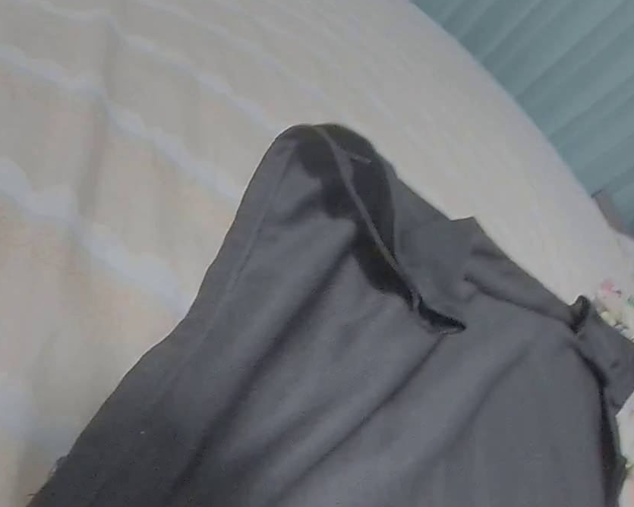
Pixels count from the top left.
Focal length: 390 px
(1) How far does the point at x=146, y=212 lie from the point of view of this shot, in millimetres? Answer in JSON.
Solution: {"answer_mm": 167}
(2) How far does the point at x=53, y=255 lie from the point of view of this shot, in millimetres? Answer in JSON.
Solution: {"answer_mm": 127}
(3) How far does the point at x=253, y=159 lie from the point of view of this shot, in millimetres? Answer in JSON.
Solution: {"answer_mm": 235}
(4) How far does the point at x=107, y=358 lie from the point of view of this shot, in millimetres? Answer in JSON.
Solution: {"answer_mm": 121}
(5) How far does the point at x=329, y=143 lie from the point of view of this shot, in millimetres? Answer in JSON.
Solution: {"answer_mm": 233}
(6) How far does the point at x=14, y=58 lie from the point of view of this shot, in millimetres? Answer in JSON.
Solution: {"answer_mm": 171}
